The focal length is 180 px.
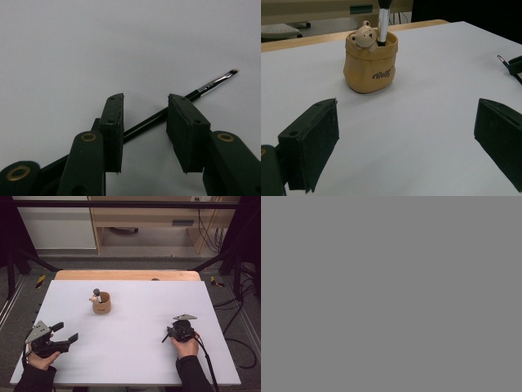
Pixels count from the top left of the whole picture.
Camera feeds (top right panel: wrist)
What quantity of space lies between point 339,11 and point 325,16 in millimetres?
121

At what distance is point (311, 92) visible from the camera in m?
0.272

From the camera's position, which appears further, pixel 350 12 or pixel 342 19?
pixel 342 19

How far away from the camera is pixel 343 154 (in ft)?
0.652

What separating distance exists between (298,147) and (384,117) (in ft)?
0.621

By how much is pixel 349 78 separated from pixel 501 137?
22.7 cm

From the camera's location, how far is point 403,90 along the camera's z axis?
0.989 feet

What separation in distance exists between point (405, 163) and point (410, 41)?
13.94 inches

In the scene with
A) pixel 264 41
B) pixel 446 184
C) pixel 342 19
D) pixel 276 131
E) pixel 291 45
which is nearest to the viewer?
pixel 446 184

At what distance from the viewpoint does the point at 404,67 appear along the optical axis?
363mm

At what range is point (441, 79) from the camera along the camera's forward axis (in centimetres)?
34.2

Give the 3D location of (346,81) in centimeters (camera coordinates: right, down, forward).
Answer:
(-7.7, -2.7, 30.2)

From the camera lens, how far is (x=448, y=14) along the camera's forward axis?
1.478 metres

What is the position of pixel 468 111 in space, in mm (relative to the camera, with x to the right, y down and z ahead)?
(121, 21, 280)

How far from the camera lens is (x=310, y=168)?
6.8 centimetres

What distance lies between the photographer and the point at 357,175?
0.182m

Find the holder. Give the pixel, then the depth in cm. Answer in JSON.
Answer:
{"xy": [371, 67], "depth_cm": 25.4}

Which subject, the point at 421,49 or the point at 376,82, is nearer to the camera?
the point at 376,82
